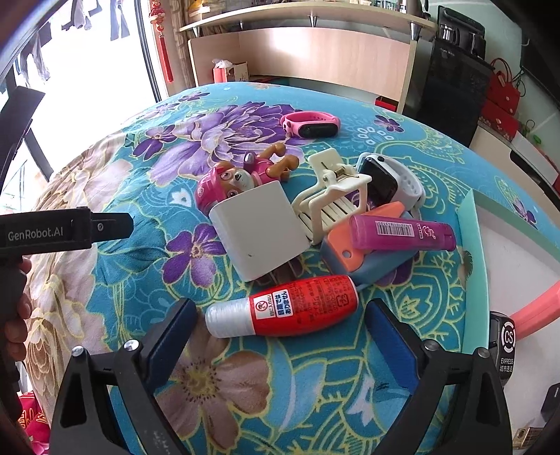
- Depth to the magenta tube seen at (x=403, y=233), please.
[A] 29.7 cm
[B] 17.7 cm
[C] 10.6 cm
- C
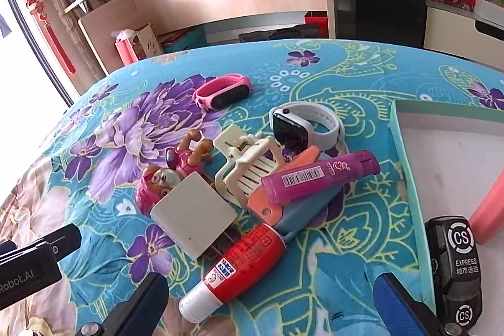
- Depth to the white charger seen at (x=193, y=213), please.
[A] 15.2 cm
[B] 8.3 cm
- A
